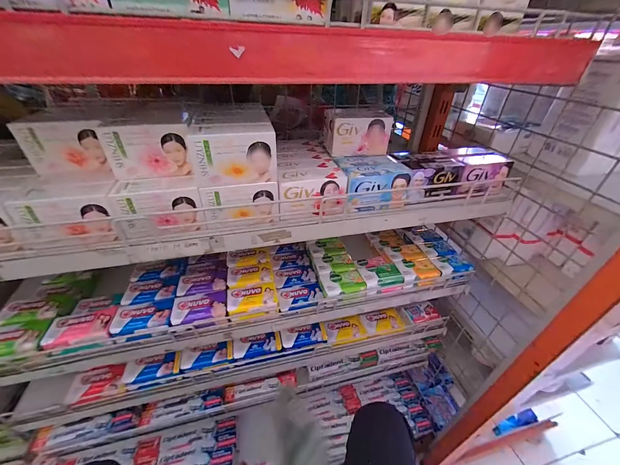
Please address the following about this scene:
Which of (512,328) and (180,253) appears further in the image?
(512,328)

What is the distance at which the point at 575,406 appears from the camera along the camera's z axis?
0.903m

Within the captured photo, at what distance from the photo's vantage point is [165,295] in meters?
0.448

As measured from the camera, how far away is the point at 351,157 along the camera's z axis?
16.23 inches

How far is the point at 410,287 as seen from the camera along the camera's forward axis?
1.704 feet

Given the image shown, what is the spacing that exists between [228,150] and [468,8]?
0.995 ft

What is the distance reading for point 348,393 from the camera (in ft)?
2.905

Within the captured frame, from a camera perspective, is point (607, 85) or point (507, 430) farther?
point (507, 430)

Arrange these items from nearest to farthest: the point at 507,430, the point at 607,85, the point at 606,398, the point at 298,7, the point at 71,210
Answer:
the point at 298,7 → the point at 71,210 → the point at 607,85 → the point at 507,430 → the point at 606,398

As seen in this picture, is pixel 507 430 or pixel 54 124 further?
pixel 507 430

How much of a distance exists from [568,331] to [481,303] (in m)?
0.197

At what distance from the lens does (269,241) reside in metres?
0.365

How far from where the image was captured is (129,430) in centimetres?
54.7

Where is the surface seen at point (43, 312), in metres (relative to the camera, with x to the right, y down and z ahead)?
(-0.403, 0.121, 0.402)

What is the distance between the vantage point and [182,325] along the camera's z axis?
1.359 feet

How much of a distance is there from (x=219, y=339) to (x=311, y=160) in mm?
336

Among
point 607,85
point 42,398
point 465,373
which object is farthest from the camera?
point 465,373

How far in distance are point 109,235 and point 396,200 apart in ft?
1.239

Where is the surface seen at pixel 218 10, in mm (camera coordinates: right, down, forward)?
(-78, -189, 227)

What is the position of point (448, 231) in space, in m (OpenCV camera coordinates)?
(0.346, -0.002, 0.664)

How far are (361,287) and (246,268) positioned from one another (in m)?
0.218

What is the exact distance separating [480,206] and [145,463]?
100.6 centimetres

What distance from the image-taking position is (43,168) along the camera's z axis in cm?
32.2
